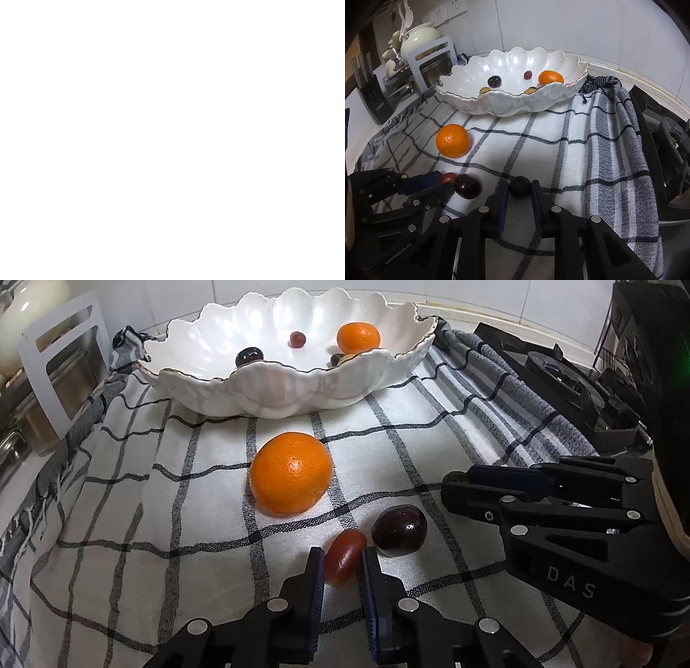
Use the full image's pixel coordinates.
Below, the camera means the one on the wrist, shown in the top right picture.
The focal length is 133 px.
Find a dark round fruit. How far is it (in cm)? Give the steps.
Location: (519, 191)
Endpoints: (519, 175), (519, 198)
Size in the image = 198 - 175 = 23 px
Physical size: about 2.2 cm
Distance from the camera = focal length * physical size / size in the image = 133 * 2.2 / 23 = 12.7 cm
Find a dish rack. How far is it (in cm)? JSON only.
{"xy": [431, 65], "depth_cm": 29.0}
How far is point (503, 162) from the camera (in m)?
0.152
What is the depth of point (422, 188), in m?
0.114
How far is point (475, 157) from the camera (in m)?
0.160
